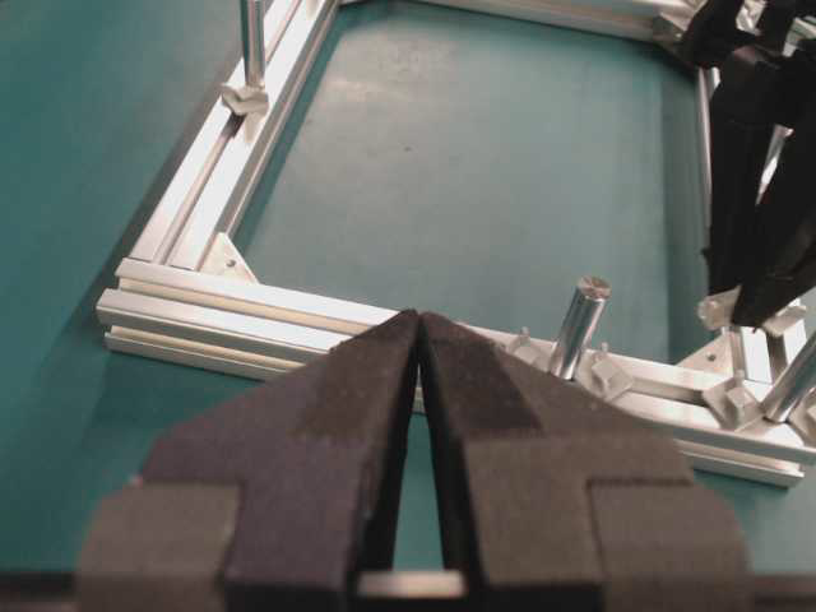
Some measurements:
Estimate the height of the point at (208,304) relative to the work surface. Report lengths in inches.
0.8 inches.
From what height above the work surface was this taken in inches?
11.5 inches.
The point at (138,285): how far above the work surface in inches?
0.9 inches.
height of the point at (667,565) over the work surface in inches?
9.4 inches.
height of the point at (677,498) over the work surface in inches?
9.4 inches.
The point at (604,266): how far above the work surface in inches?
0.0 inches.
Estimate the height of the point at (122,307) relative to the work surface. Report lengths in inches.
1.0 inches.
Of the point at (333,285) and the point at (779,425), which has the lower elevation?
The point at (333,285).
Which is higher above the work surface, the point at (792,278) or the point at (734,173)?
The point at (734,173).
